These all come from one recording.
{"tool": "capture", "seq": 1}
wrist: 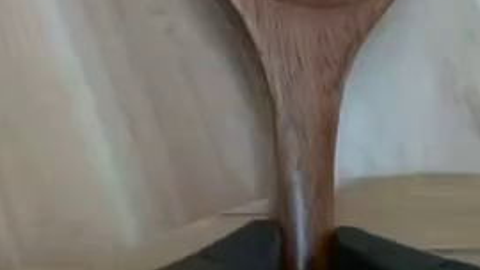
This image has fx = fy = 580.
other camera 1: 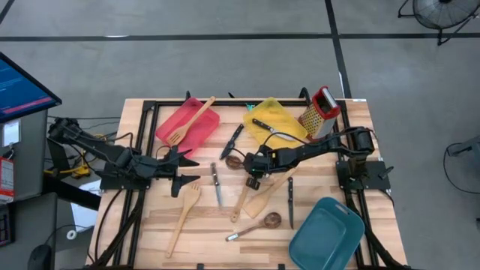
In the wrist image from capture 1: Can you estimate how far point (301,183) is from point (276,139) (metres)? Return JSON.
{"estimate_m": 0.011}
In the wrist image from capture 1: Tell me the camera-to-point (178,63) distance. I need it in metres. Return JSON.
{"estimate_m": 0.126}
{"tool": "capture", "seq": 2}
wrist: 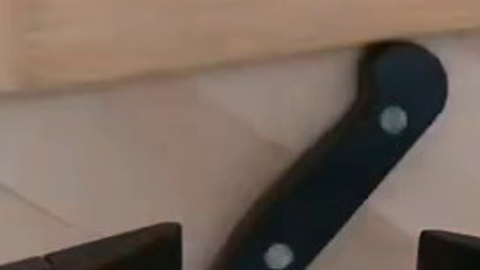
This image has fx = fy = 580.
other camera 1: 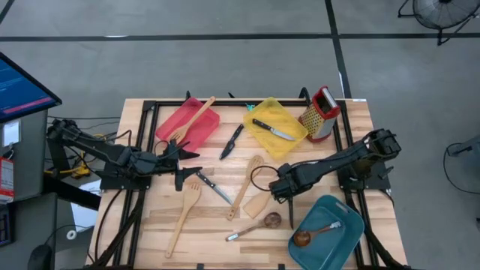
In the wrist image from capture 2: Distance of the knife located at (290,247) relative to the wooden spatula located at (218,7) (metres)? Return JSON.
{"estimate_m": 0.056}
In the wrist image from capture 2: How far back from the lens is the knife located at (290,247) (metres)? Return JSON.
{"estimate_m": 0.132}
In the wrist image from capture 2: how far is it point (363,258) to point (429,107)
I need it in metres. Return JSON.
{"estimate_m": 0.043}
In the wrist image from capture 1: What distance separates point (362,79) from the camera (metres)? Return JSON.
{"estimate_m": 0.126}
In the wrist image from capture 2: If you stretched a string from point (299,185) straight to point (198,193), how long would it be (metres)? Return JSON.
{"estimate_m": 0.025}
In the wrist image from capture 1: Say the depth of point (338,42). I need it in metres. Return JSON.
{"estimate_m": 0.116}
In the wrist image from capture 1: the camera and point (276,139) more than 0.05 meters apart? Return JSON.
{"estimate": true}
